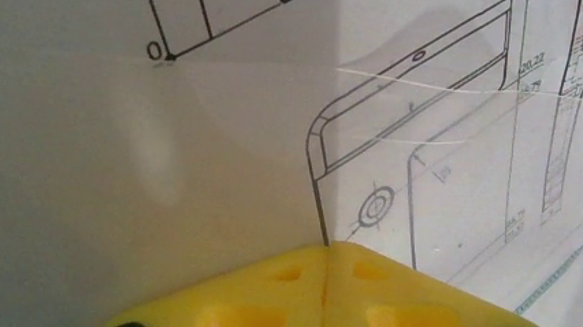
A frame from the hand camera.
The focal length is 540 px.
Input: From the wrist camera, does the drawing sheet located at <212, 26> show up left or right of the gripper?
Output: Left
